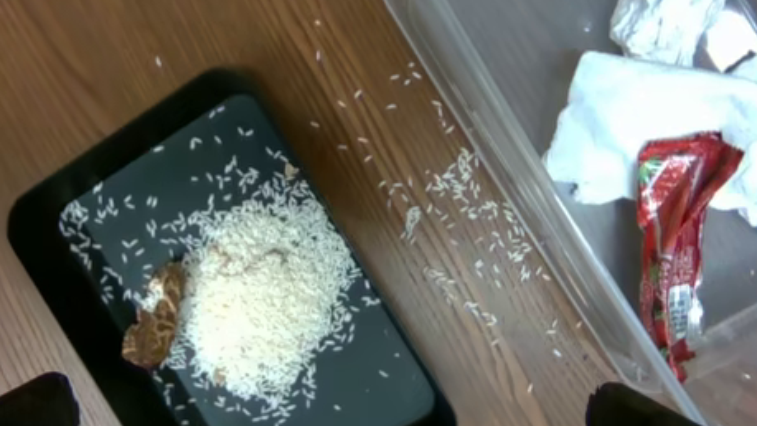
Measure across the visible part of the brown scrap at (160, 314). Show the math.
Physical span ≈ 6.6 cm
Edges: (137, 363), (183, 270)
Span in the image = √((183 − 137)² + (363 − 270)²) = 104 px
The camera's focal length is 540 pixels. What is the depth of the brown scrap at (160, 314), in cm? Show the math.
Distance from the camera = focal length × physical span / span in the image = 540 × 6.6 / 104 = 34.3 cm
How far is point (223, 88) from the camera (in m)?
0.35
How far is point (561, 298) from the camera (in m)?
0.34
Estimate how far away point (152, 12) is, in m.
0.36
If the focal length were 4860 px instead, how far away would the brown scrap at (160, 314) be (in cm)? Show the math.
Distance from the camera = focal length × physical span / span in the image = 4860 × 6.6 / 104 = 308.4 cm
